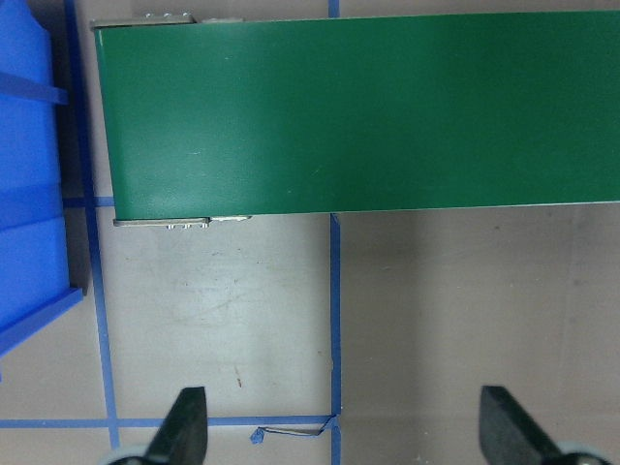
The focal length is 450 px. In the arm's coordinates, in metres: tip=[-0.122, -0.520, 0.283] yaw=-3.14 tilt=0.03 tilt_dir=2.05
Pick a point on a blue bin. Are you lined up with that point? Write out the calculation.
Blue bin: at (37, 294)
Where the gripper would land: (323, 252)
Gap right in the image ≈ -0.252 m
Gap up in the image ≈ -0.023 m
Image right, in the arm's axes = (cos(yaw), sin(yaw)) = (cos(-3.14), sin(-3.14)) = (-1.000, -0.002)
Image up, in the arm's axes = (-sin(yaw), cos(yaw)) = (0.002, -1.000)
Move = gap right × image right + gap up × image up = -0.252 × (-1.000, -0.002) + (-0.023) × (0.002, -1.000) = (0.252, 0.024) m
New position = tip + move = (-0.122, -0.520) + (0.252, 0.024) = (0.130, -0.496) m
Distance to move = √(0.252² + 0.024²) = 0.253 m
Lined up (within 0.02 m)? 0.253 ≥ 0.02, so no
